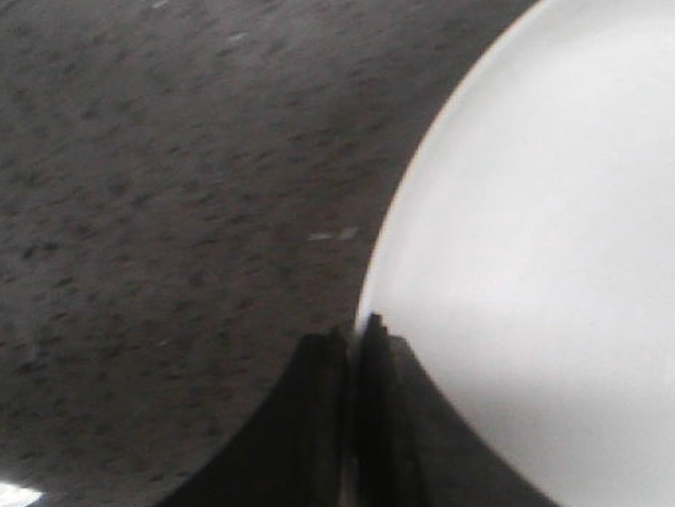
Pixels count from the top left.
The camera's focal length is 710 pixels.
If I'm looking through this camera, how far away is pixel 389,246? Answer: roughly 15 centimetres
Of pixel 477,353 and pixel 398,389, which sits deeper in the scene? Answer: pixel 477,353
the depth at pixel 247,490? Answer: roughly 7 centimetres
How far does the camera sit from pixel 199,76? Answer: roughly 20 centimetres
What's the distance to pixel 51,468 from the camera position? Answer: roughly 18 centimetres
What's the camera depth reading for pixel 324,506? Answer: roughly 7 centimetres
